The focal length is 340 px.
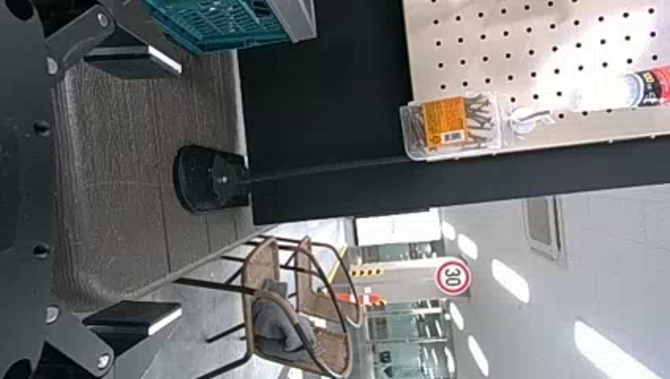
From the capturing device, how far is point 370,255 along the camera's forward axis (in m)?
4.794

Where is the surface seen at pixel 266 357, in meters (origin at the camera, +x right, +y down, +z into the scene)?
(-0.282, 0.648, 1.300)

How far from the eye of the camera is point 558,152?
479mm

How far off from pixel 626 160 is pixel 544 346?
3261mm

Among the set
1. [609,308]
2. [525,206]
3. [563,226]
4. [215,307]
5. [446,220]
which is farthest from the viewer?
[446,220]

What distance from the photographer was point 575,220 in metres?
2.712

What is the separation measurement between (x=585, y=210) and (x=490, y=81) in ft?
9.057

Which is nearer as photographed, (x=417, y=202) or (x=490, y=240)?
(x=417, y=202)

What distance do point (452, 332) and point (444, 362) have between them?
43.1 cm

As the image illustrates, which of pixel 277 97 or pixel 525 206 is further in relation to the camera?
pixel 525 206

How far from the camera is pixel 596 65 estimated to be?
0.437m

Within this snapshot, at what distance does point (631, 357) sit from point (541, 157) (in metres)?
2.604

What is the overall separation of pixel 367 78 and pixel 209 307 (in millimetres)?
1606

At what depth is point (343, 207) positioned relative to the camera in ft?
1.803

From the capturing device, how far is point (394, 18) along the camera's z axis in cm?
52.1

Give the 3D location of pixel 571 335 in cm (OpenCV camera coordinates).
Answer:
(183.4, 117.6, 270.2)

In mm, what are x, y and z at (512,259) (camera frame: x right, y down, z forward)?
(1787, 747, 3542)

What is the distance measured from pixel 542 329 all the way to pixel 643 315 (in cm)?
103.9

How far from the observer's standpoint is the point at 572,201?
274.4 centimetres

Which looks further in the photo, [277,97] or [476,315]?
[476,315]

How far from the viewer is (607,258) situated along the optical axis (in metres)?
2.392

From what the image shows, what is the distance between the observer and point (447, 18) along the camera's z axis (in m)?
0.455

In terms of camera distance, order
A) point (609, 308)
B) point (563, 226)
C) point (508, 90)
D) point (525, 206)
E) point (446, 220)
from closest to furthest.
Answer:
point (508, 90)
point (609, 308)
point (563, 226)
point (525, 206)
point (446, 220)
